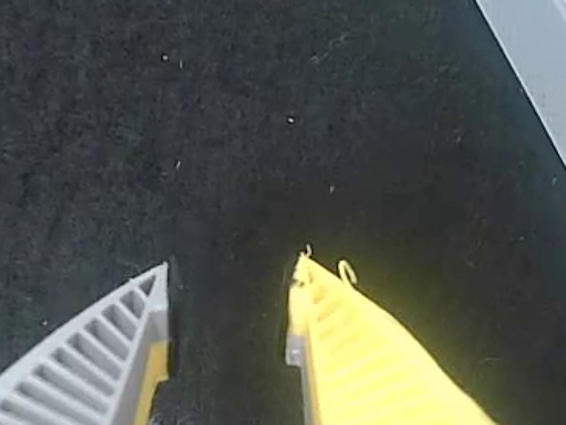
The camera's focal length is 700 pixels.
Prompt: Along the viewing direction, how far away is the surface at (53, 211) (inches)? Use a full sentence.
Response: Seen from the camera, the surface at (53, 211) lies at a depth of 6.3 in.

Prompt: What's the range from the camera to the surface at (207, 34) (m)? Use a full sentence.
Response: The surface at (207, 34) sits 0.166 m from the camera.

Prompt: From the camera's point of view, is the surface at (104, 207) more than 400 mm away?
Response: No

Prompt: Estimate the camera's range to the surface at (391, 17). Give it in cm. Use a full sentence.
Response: In this image, the depth of the surface at (391, 17) is roughly 17.2 cm.

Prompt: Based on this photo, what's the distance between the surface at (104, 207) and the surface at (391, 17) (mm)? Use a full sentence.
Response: The Euclidean distance from the surface at (104, 207) to the surface at (391, 17) measures 83 mm.

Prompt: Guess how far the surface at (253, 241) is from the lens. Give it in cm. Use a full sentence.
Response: The surface at (253, 241) lies at roughly 16.6 cm from the camera.

